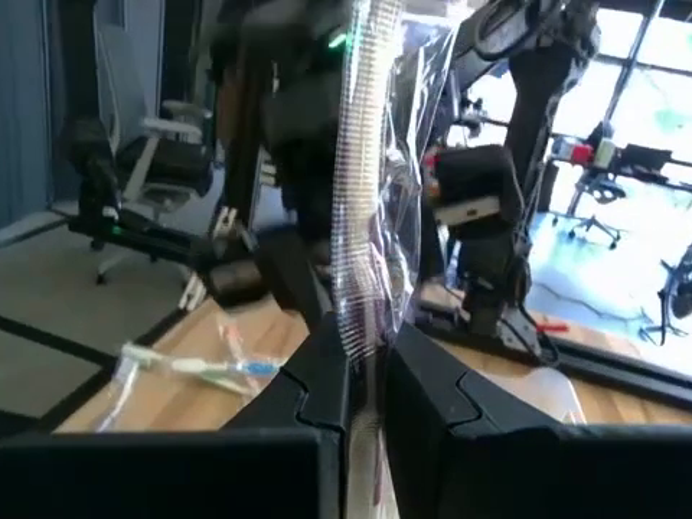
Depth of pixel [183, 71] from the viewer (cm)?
Maybe 297.0 cm.
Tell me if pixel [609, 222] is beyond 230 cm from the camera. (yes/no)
Yes
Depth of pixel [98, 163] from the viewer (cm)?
The depth is 71.0 cm.
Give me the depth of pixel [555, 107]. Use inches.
That's 19.9 in.
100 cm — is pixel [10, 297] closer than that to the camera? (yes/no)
No
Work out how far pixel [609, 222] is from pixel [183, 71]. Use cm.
My estimate is 362.5 cm.
